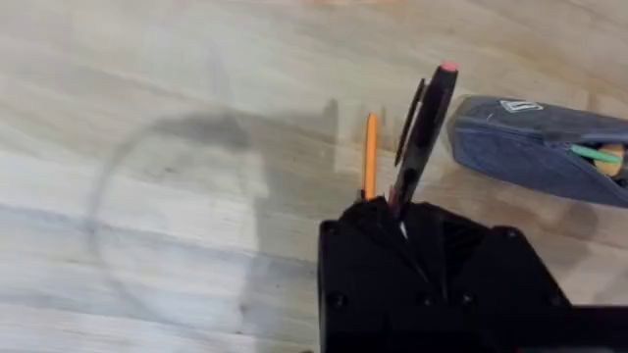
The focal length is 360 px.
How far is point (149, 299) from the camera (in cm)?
36.4
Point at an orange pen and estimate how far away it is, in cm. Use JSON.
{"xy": [371, 122], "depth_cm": 38.5}
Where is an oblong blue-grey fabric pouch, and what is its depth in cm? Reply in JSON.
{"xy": [513, 135], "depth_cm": 33.8}
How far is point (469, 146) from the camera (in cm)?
38.2
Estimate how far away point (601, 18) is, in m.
0.43
